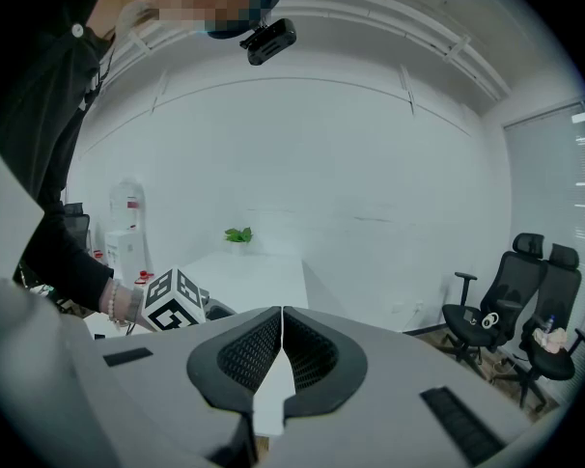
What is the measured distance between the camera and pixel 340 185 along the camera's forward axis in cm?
88.7

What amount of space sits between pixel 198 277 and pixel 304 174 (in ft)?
2.67

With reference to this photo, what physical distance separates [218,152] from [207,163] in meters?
0.11

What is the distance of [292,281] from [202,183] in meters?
0.89

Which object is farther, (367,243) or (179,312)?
(367,243)

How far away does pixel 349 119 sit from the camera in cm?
81.2

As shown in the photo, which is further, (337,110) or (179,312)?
(337,110)

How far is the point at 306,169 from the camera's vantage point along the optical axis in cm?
87.7

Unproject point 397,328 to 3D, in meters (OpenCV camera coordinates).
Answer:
(0.951, 0.853, 1.027)

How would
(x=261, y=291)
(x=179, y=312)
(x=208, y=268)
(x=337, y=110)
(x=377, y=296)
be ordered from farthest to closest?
(x=377, y=296)
(x=337, y=110)
(x=208, y=268)
(x=261, y=291)
(x=179, y=312)

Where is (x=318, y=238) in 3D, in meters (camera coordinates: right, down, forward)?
(0.167, 0.032, 0.946)

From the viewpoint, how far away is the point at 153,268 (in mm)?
1025

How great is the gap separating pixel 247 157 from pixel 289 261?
0.72m

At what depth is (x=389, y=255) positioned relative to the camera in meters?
0.94

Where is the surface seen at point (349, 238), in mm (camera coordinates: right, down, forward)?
(382, 32, 937)

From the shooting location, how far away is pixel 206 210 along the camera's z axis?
0.93 meters

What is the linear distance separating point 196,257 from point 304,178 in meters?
0.97

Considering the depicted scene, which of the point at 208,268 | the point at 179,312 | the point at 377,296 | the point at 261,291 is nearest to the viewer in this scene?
the point at 179,312

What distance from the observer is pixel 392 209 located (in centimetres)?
89.1

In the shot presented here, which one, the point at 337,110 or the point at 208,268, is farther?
the point at 337,110

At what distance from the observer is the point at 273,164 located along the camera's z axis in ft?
2.87

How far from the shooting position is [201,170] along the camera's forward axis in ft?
2.91

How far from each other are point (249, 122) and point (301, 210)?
2.351ft
